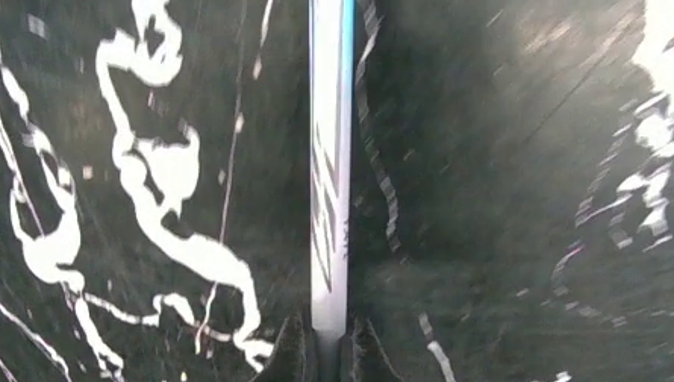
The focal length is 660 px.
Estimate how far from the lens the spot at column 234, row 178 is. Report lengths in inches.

approx. 6.4 inches

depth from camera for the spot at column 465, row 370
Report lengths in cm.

approx. 18.3 centimeters

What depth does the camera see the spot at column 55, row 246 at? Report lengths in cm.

approx. 18.1 centimeters

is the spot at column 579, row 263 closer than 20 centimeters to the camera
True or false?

true

